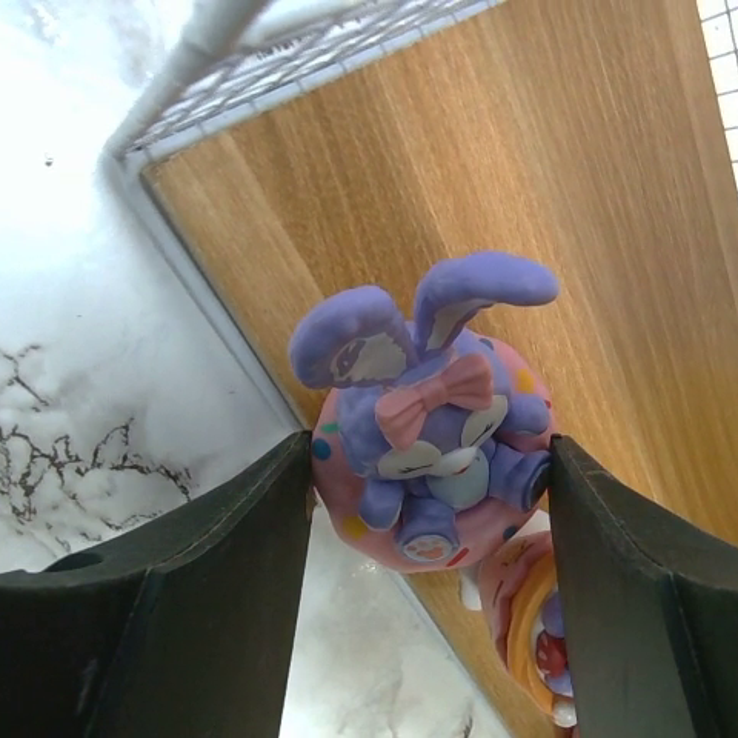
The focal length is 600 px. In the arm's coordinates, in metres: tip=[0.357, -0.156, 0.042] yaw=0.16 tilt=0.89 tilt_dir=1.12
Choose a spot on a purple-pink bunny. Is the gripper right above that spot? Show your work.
Purple-pink bunny: pixel (428, 400)
Going straight down, the gripper lands at: (431, 452)
Gap right in the picture ≈ -0.016 m
Gap up in the picture ≈ 0.020 m
Picture right, in the arm's axes = (cos(yaw), sin(yaw)) = (cos(0.16), sin(0.16)) = (0.987, 0.159)
Picture up, in the arm's axes = (-sin(yaw), cos(yaw)) = (-0.159, 0.987)
Move = gap right · picture right + gap up · picture up = -0.016 · (0.987, 0.159) + 0.020 · (-0.159, 0.987) = (-0.019, 0.017) m
Goal = tip + move = (0.357, -0.156) + (-0.019, 0.017) = (0.338, -0.139) m
Distance to move = √((-0.019)² + 0.017²) = 0.025 m
Lined up (within 0.02 m)? 0.025 ≥ 0.02, so no
